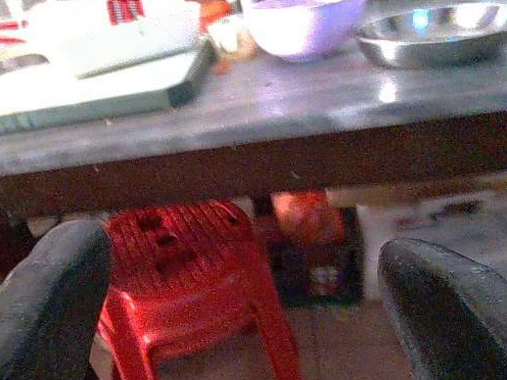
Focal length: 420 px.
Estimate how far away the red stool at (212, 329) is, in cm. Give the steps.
Actual size ≈ 29.2 cm
Edges: (110, 355), (283, 312)
Size in pixels = √((283 - 110)² + (355 - 312)²) = 178 px
Distance from the camera = focal length · actual size / size in pixels = 420 · 29.2 / 178 = 68.9 cm
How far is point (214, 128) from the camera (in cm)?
36.5
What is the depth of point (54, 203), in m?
0.434
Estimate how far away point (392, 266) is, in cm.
9.9
